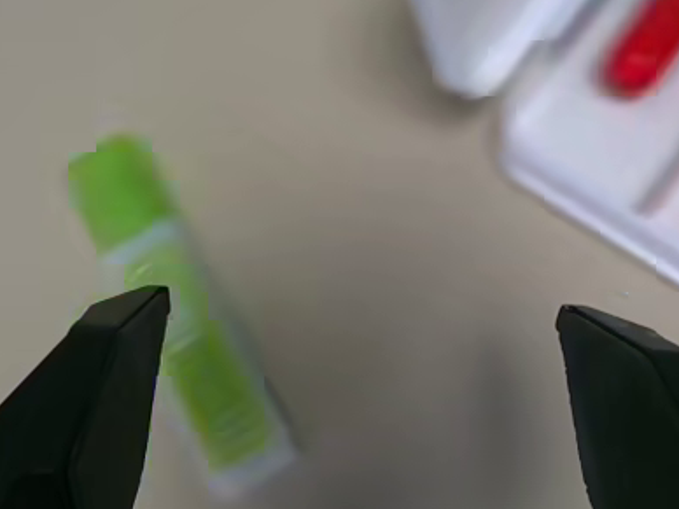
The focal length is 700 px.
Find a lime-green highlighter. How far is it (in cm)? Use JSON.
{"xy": [228, 418], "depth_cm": 17.7}
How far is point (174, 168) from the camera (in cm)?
20.9
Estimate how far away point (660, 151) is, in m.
0.178
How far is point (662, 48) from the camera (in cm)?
18.1
